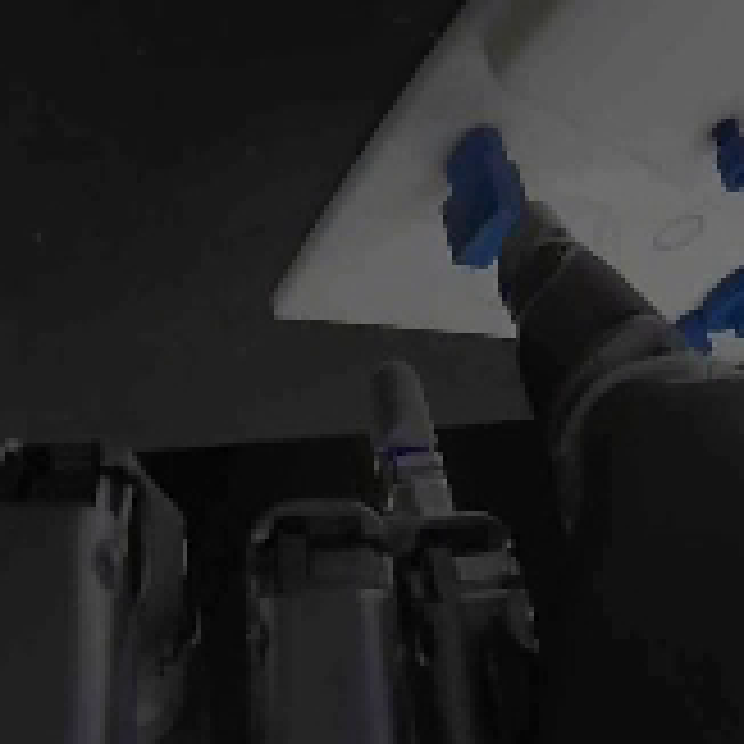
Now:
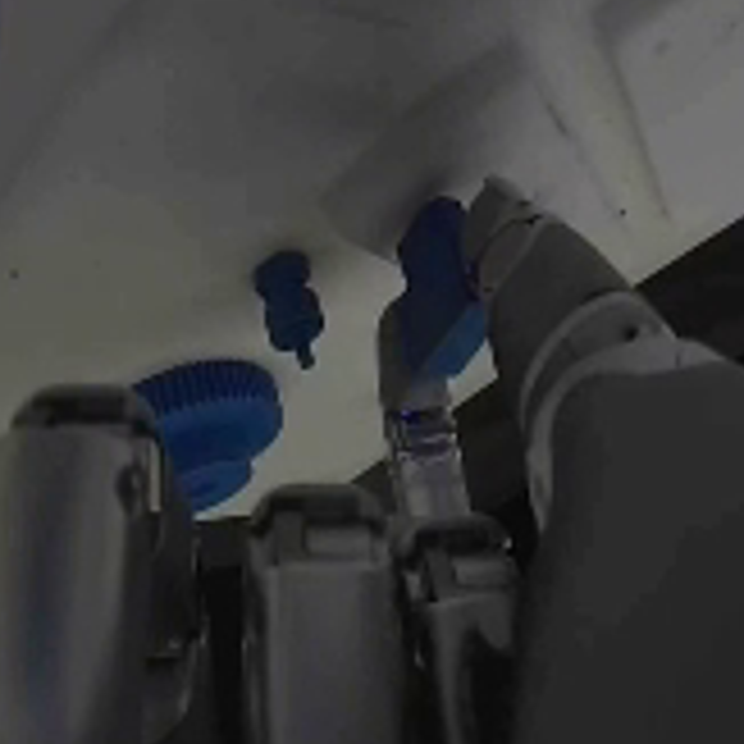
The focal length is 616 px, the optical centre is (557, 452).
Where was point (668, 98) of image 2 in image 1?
out of view
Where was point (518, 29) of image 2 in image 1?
out of view
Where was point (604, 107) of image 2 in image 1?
out of view
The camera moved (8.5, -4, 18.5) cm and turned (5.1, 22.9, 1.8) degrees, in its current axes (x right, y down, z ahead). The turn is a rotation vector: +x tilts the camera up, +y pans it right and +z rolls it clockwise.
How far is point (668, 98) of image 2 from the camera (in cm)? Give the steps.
Same point in image 1: out of view, so can't triangulate
Depth ≈ 14.1 cm
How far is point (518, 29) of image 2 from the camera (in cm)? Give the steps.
Same point in image 1: out of view, so can't triangulate
Depth ≈ 11.0 cm
